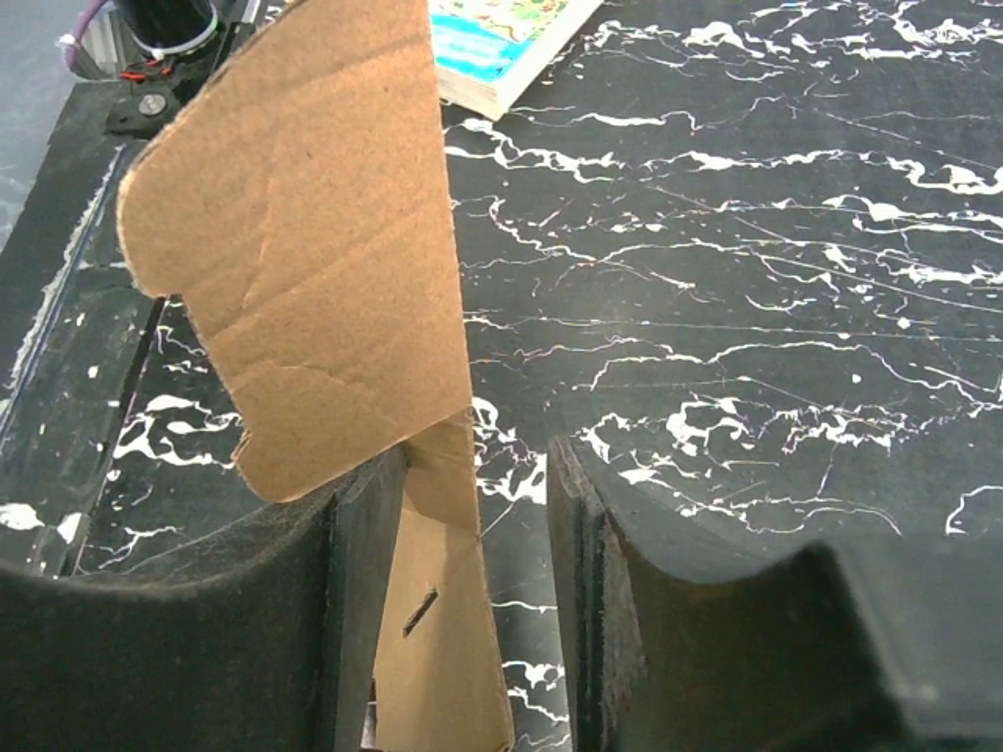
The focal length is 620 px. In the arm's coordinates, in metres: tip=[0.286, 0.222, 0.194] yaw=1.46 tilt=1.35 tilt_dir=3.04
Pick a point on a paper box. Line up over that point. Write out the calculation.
Paper box: at (287, 207)
Going straight down, the gripper lands at: (497, 577)
Gap right in the picture ≈ -0.016 m
Gap up in the picture ≈ 0.002 m
Picture right, in the arm's axes = (cos(yaw), sin(yaw)) = (cos(1.46), sin(1.46)) = (0.111, 0.994)
Picture up, in the arm's axes = (-sin(yaw), cos(yaw)) = (-0.994, 0.111)
Move = gap right * picture right + gap up * picture up = -0.016 * (0.111, 0.994) + 0.002 * (-0.994, 0.111) = (-0.004, -0.016) m
Goal = tip + move = (0.286, 0.222) + (-0.004, -0.016) = (0.282, 0.206) m
Distance to move = sqrt((-0.004)^2 + (-0.016)^2) = 0.016 m
Lined up before the move (within 0.02 m)? 0.016 < 0.02, so yes
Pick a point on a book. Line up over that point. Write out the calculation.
Book: at (492, 46)
Going straight down, the gripper lands at: (497, 577)
Gap right in the picture ≈ 0.002 m
Gap up in the picture ≈ 0.346 m
Picture right, in the arm's axes = (cos(yaw), sin(yaw)) = (cos(1.46), sin(1.46)) = (0.111, 0.994)
Picture up, in the arm's axes = (-sin(yaw), cos(yaw)) = (-0.994, 0.111)
Move = gap right * picture right + gap up * picture up = 0.002 * (0.111, 0.994) + 0.346 * (-0.994, 0.111) = (-0.344, 0.040) m
Goal = tip + move = (0.286, 0.222) + (-0.344, 0.040) = (-0.058, 0.262) m
Distance to move = sqrt((-0.344)^2 + 0.040^2) = 0.346 m
Lined up before the move (within 0.02 m)? 0.346 >= 0.02, so no
